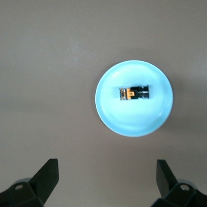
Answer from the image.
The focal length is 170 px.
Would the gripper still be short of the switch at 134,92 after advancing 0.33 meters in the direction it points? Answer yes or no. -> No
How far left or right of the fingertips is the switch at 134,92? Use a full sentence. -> To be in line with the switch at 134,92, the fingertips should slide 0.047 meters right.
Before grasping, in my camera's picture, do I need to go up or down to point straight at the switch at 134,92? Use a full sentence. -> Going by the hand-eye camera, the hand must shift toward the switch at 134,92 up.
